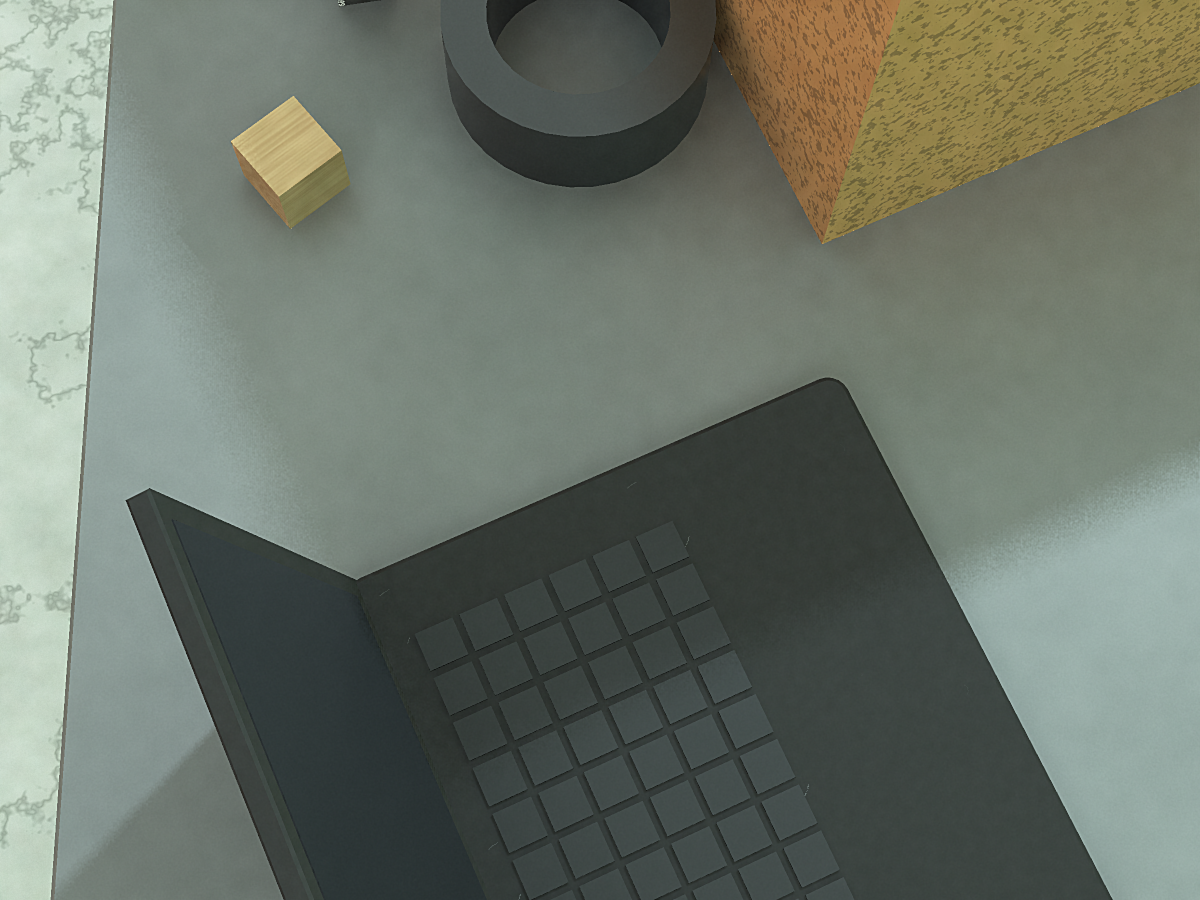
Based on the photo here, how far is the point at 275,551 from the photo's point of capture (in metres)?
0.642

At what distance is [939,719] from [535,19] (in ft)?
1.144

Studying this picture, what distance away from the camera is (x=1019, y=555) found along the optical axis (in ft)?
2.468

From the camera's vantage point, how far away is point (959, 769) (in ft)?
2.345

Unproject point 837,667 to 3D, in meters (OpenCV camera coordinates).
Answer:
(0.092, 0.085, 0.726)

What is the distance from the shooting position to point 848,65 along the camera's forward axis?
67.1 centimetres

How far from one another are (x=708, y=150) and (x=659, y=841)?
29.5 cm

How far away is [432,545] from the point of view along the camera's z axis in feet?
2.460

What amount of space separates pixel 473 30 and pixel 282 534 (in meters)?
0.220

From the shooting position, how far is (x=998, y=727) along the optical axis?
28.33 inches

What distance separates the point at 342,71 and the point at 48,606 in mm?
889

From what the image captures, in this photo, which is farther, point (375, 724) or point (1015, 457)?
point (1015, 457)

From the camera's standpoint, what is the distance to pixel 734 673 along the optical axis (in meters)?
0.723

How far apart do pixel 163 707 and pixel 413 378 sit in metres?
0.166

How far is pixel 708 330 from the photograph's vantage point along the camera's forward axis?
77.8cm

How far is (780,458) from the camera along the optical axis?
0.750m

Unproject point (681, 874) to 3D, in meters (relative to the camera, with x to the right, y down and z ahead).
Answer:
(0.031, 0.160, 0.702)

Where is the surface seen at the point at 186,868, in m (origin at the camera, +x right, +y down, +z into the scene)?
(-0.158, 0.160, 0.712)

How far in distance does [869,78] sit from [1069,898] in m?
0.314

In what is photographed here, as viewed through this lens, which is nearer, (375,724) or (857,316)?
(375,724)

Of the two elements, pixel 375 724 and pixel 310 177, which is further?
pixel 310 177
